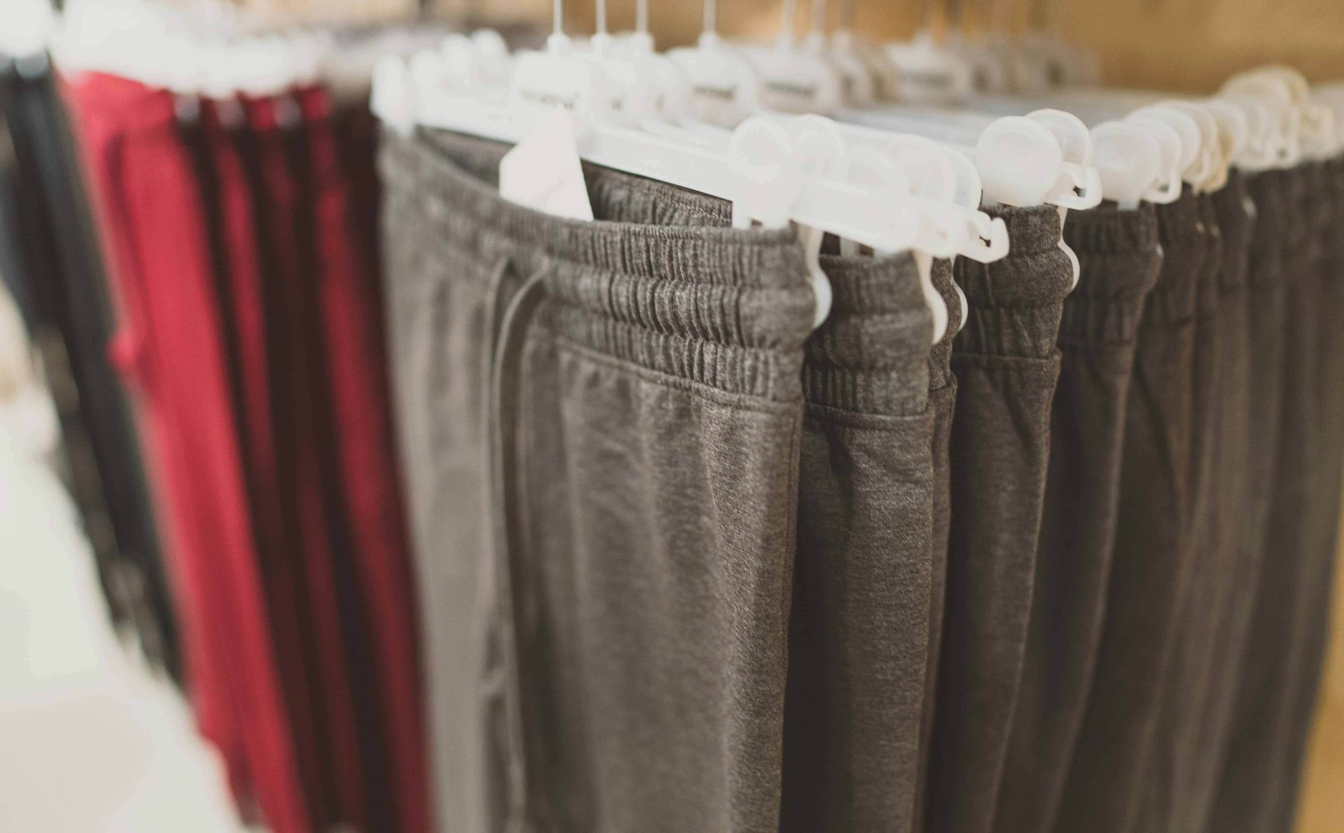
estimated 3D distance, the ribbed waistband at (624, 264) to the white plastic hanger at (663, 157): 60 millimeters
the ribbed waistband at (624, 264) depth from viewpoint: 530 millimeters
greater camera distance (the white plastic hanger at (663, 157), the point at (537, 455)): the point at (537, 455)
